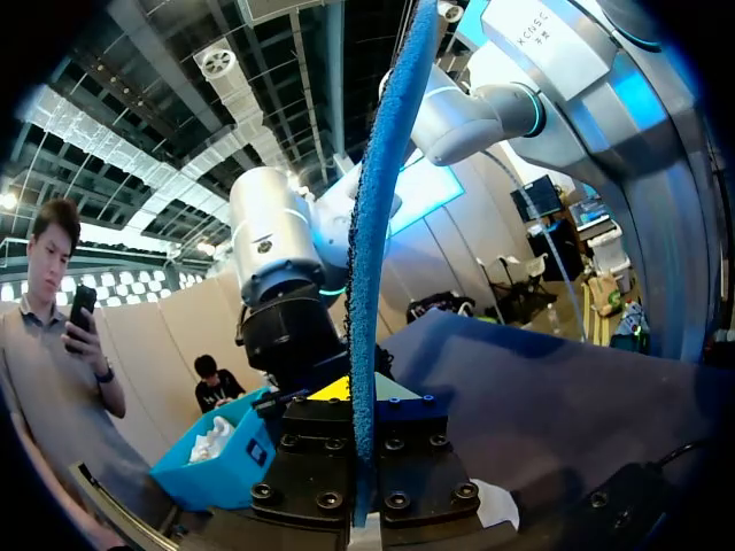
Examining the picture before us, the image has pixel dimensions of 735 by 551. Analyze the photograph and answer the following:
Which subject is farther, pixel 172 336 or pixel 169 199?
pixel 169 199

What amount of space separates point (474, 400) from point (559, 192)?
286.3 centimetres

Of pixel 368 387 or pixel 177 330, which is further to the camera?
pixel 177 330

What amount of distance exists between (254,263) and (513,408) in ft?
1.31

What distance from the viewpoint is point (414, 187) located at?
5.469 ft

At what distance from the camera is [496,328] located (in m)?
0.55

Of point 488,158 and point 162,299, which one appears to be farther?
point 488,158

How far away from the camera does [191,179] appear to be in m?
3.63

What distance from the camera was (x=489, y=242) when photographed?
2.15m

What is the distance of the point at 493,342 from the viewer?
497mm

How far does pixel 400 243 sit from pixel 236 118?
3.78m

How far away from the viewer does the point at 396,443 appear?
0.07 metres

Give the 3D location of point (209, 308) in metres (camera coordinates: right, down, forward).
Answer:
(-1.718, 0.295, 2.270)

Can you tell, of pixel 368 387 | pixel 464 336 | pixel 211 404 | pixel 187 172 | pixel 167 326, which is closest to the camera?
pixel 368 387

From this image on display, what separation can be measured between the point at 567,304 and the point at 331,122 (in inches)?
225.68

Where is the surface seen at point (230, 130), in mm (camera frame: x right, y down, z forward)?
(-2491, -2781, 3316)

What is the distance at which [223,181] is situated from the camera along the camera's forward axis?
4.74 metres

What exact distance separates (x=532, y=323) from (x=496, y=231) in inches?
39.05

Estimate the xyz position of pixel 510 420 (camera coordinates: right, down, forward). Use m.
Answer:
(0.210, 0.202, 0.264)

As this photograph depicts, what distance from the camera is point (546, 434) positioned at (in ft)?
0.65

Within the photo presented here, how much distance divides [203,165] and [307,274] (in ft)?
16.73

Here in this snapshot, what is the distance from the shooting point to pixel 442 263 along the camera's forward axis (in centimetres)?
214.6

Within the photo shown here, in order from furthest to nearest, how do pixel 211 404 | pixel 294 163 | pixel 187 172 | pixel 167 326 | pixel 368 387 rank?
pixel 294 163 → pixel 187 172 → pixel 167 326 → pixel 211 404 → pixel 368 387
